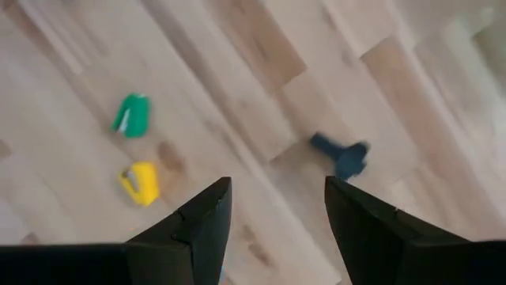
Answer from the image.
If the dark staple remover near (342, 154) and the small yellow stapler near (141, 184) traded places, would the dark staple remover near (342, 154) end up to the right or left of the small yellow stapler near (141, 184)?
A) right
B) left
B)
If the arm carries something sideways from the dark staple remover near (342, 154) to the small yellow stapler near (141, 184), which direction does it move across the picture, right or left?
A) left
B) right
A)
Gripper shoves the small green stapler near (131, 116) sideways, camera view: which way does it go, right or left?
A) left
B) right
A)
